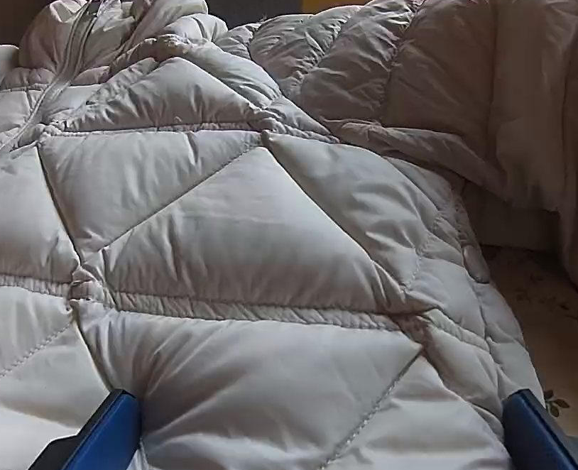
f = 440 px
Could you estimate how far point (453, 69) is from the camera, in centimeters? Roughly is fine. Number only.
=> 19
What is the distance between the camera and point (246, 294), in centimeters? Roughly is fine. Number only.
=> 13
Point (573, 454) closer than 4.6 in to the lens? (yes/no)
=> yes
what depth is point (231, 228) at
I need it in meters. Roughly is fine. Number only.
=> 0.14
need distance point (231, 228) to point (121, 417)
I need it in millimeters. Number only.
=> 69
